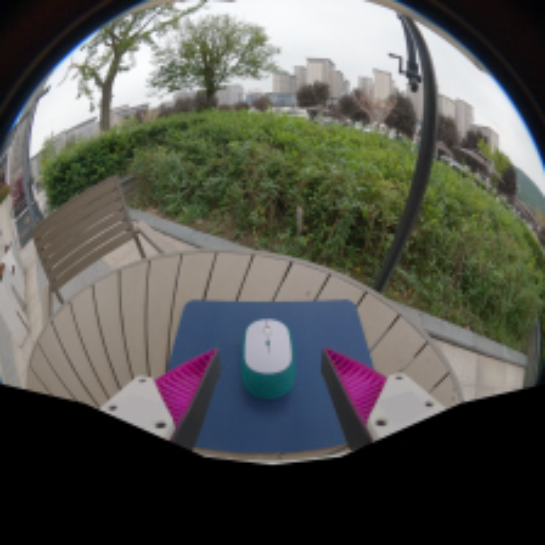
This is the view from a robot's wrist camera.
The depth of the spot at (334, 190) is 4.0 ft.
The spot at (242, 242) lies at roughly 5.3 ft from the camera.
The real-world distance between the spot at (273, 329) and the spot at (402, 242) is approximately 1.9 ft.
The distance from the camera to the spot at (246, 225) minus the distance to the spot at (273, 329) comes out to 4.6 ft.
